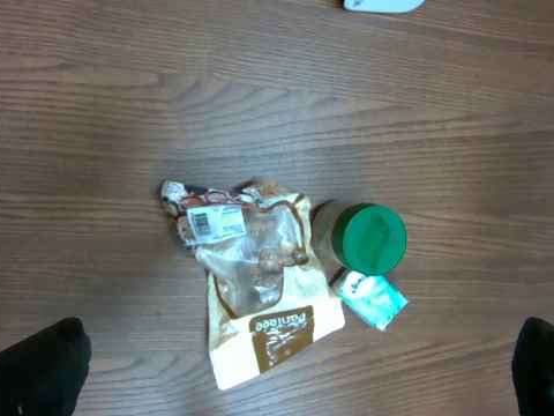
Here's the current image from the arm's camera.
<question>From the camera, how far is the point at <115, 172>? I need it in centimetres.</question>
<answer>36.3</answer>
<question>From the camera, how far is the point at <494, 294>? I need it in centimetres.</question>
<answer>48.2</answer>
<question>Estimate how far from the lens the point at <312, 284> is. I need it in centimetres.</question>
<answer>38.8</answer>
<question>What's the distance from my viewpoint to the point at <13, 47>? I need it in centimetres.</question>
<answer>33.4</answer>
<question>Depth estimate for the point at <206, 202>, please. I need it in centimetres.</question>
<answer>34.4</answer>
